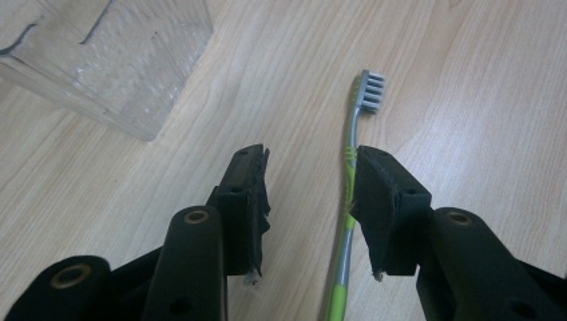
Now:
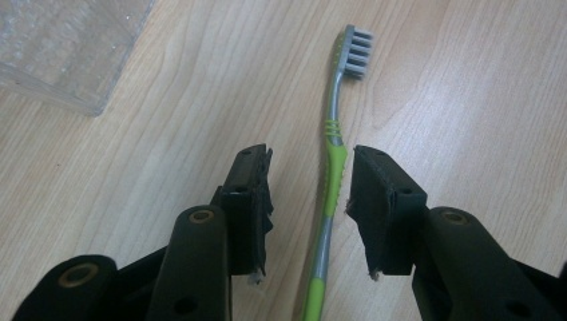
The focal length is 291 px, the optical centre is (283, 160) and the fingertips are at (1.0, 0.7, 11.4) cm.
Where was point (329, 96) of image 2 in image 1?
[348, 128]
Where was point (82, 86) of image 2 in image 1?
[141, 116]
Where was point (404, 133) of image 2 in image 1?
[413, 159]
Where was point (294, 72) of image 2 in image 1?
[318, 108]
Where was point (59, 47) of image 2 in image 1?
[124, 86]
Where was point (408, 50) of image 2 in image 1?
[415, 90]
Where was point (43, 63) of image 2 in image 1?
[111, 98]
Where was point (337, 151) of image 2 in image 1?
[354, 171]
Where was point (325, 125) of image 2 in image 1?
[345, 151]
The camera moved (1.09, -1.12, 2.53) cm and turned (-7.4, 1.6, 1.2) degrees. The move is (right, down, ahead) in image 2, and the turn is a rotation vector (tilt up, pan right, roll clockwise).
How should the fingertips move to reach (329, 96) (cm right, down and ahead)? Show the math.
In image 1: (348, 128)
Lens distortion: small
With the camera's turn undone = (348, 128) rotated by (7.4, -1.6, -1.2) degrees = (340, 88)
Parallax in x = 340 − 329 = 11 px
Pixels from centre = 340 − 283 = 57 px
Depth = (focal length × move right − pixels from centre × move ahead) ÷ parallax = (291 × 1.09 − 57 × 2.53) ÷ 11 = (317.19 − 144.21) ÷ 11 = 172.98 ÷ 11 = 15.7 cm
Right of the camera = (x − centre x) × depth ÷ focal length = (329 − 283) × 15.7 ÷ 291 = 2.5 cm
Down from the camera = (y − centre y) × depth ÷ focal length = (96 − 160) × 15.7 ÷ 291 = -3.5 cm
From the fingertips = (right, down, depth) − fingertips = (2.5, -3.5, 15.7) − (1.0, 0.7, 11.4) = (1.5, -4.2, 4.3) cm
Between the fingers? no
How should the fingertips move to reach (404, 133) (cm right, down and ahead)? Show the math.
In image 1: (413, 159)
Lens distortion: small
With the camera's turn undone = (413, 159) rotated by (7.4, -1.6, -1.2) degrees = (404, 119)
Parallax in y = 119 − 133 = -14 px
Pixels from centre = 119 − 160 = -41 px
Depth = (focal length × move down − pixels from centre × move ahead) ÷ parallax = (291 × (-1.12) − (-41) × 2.53) ÷ (-14) = (-325.92 − (-103.73)) ÷ (-14) = -222.19 ÷ (-14) = 15.9 cm
Right of the camera = (x − centre x) × depth ÷ focal length = (404 − 283) × 15.9 ÷ 291 = 6.6 cm
Down from the camera = (y − centre y) × depth ÷ focal length = (133 − 160) × 15.9 ÷ 291 = -1.5 cm
From the fingertips = (right, down, depth) − fingertips = (6.6, -1.5, 15.9) − (1.0, 0.7, 11.4) = (5.6, -2.2, 4.5) cm
Between the fingers? no
